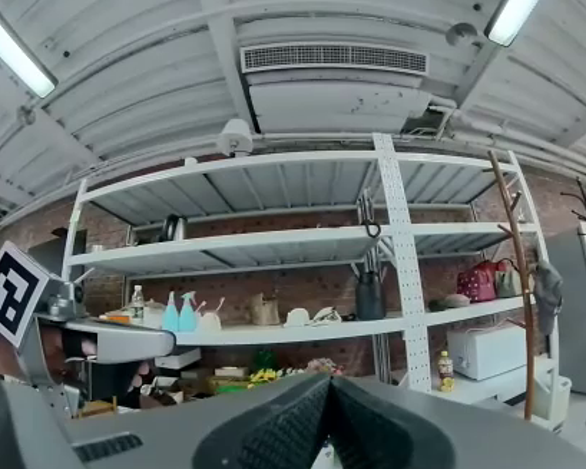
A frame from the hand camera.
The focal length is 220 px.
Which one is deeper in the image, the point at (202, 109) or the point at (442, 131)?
point at (202, 109)
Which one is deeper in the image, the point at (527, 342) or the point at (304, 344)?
point at (304, 344)
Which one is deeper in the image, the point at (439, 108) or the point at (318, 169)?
point at (439, 108)
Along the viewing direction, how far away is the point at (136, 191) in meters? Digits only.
1.26
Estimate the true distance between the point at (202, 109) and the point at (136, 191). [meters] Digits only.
1.09
